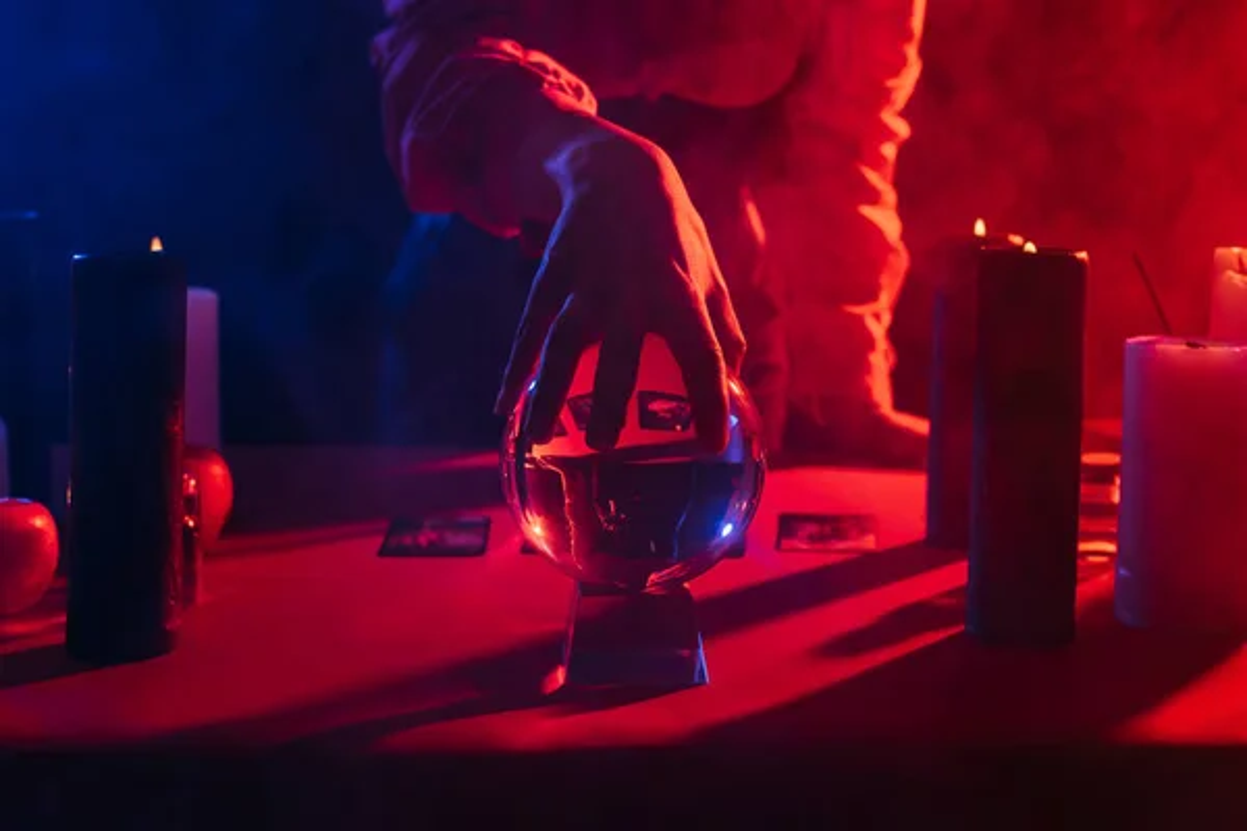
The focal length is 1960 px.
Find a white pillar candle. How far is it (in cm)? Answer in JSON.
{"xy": [202, 370], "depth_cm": 135.4}
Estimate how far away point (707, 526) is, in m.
0.973
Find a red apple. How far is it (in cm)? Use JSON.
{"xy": [210, 491], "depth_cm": 117.2}
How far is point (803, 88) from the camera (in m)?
1.645
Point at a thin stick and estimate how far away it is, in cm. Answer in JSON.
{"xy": [1152, 293], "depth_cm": 108.0}
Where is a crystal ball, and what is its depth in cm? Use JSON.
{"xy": [634, 483], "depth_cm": 96.0}
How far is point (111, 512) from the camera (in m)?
0.973
